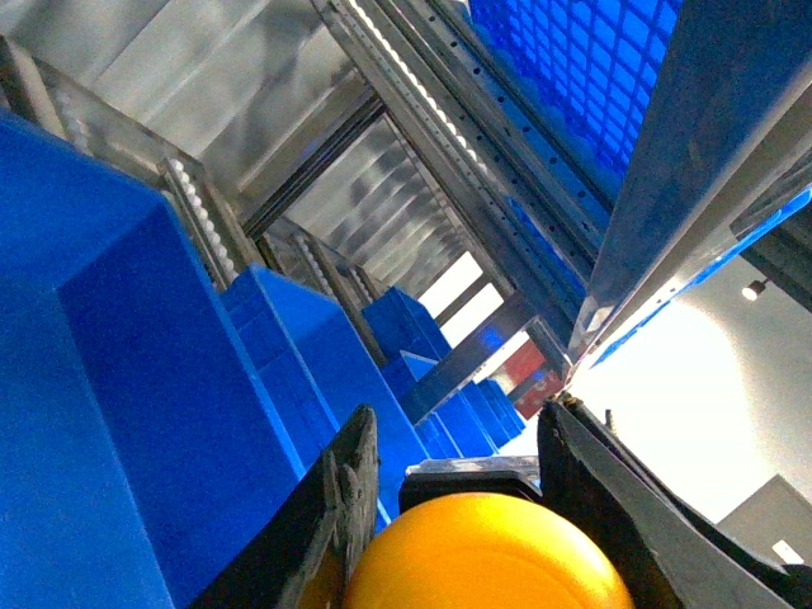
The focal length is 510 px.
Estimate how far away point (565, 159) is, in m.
0.404
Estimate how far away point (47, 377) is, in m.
0.504
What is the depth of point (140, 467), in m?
0.510
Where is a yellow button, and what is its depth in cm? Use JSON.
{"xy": [472, 551], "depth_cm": 6.4}
